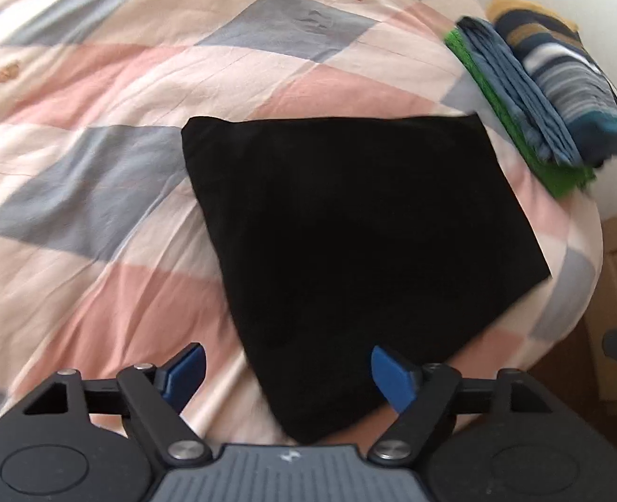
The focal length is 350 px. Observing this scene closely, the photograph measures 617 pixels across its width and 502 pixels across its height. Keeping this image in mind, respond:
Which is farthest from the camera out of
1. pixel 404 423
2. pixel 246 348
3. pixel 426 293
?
pixel 426 293

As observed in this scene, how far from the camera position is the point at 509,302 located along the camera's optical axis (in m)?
0.27

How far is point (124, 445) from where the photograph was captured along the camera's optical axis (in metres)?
0.05

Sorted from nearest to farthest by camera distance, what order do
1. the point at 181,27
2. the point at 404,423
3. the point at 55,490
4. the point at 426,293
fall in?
the point at 55,490 < the point at 404,423 < the point at 426,293 < the point at 181,27

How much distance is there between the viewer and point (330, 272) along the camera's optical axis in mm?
231

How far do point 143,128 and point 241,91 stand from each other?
0.09 m

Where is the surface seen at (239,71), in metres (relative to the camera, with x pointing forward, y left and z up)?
(0.285, 0.062, 0.165)

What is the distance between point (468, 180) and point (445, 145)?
0.04 m

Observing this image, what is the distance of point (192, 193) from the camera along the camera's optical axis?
0.24 metres

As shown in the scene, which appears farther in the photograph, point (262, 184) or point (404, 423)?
point (262, 184)

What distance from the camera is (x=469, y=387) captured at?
84 mm

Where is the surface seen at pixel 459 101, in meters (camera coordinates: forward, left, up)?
(0.357, -0.181, 0.176)

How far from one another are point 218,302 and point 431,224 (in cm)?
16.9

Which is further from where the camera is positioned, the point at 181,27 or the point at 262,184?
the point at 181,27

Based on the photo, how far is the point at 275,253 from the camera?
0.23 m

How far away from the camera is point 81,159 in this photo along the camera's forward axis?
0.23 metres

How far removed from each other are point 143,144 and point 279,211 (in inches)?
4.92

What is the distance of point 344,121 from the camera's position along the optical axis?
253 millimetres

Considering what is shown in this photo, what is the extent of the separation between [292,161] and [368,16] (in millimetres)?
277

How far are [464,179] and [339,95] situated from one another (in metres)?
0.14

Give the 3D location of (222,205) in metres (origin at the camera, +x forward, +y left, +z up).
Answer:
(0.221, 0.056, 0.030)

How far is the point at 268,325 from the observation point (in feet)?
0.70
